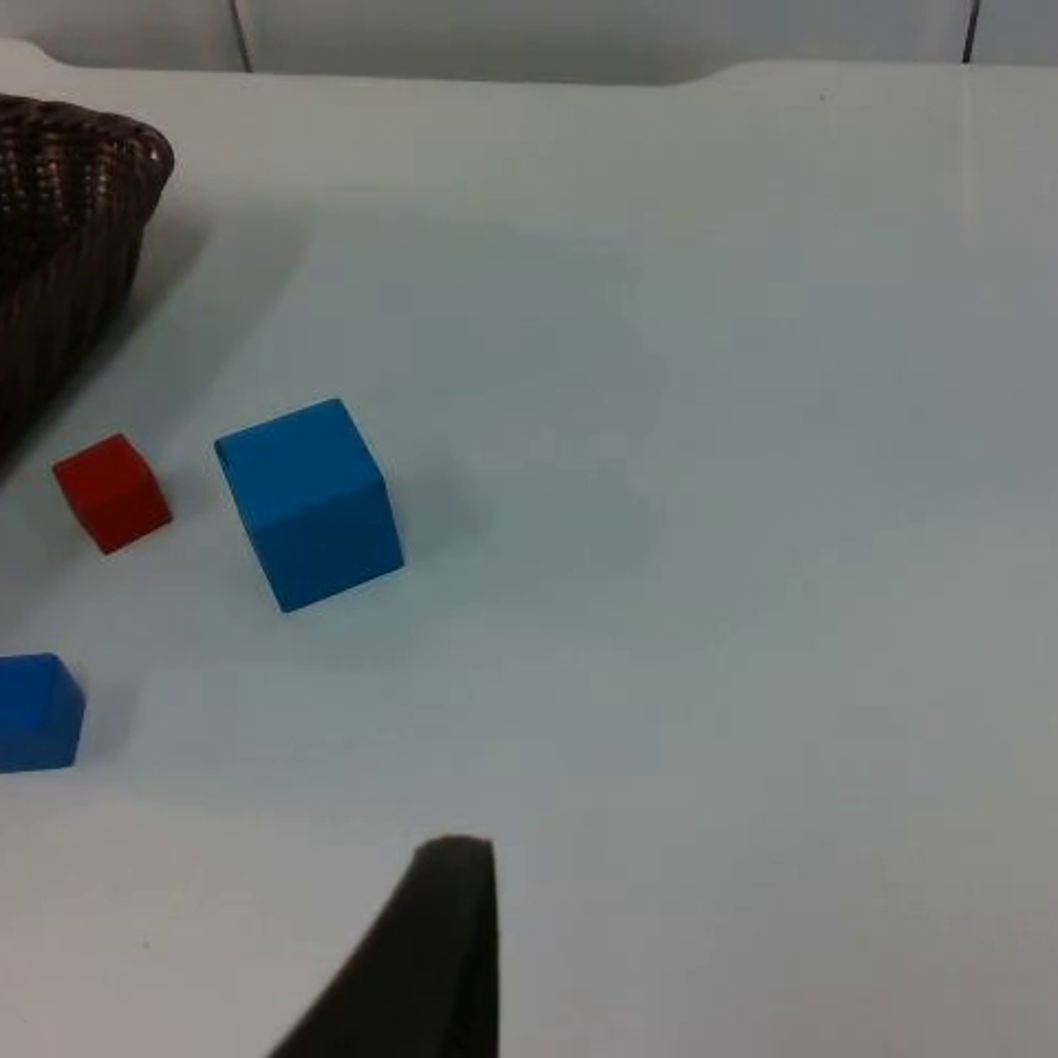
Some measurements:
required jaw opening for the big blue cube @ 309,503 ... 5.0 centimeters
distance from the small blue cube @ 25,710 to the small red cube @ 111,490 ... 9.9 centimeters
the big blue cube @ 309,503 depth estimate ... 46.5 centimeters
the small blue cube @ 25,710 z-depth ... 44.1 centimeters
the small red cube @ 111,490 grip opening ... 3.2 centimeters
